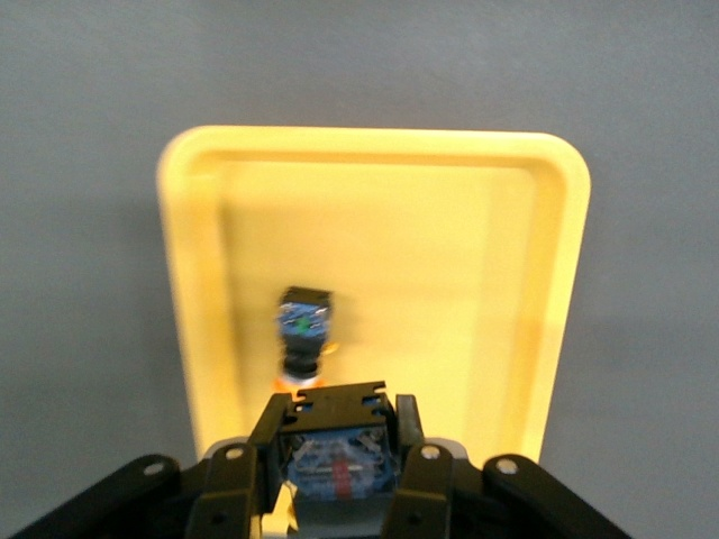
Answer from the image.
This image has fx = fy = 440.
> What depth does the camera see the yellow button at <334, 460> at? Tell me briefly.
The distance between the lens and the yellow button at <334, 460> is 13.0 centimeters.
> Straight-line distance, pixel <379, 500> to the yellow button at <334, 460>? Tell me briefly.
The 3D distance between pixel <379, 500> and the yellow button at <334, 460> comes to 1.8 centimeters.
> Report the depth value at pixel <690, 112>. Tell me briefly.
The distance between the lens and pixel <690, 112> is 27.3 centimeters.
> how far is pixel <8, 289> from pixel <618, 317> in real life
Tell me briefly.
The Euclidean distance from pixel <618, 317> to pixel <8, 289> measures 47.0 centimeters.
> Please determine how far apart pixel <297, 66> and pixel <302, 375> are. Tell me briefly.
The 3D distance between pixel <297, 66> and pixel <302, 375> comes to 20.8 centimeters.
